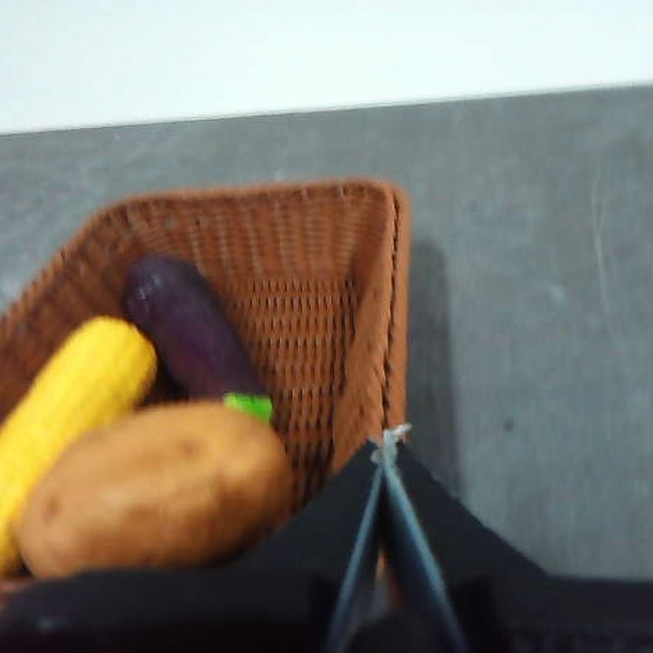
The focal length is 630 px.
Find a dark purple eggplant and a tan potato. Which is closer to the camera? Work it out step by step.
Dark purple eggplant: pixel (187, 336), depth ≈ 29.3 cm
Tan potato: pixel (159, 488), depth ≈ 20.3 cm
Depths: 20.3 < 29.3
Closer: tan potato
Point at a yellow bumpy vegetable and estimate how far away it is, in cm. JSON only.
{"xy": [53, 433], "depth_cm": 24.4}
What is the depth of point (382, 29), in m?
0.640
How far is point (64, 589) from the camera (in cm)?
5.5
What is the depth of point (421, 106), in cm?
68.0
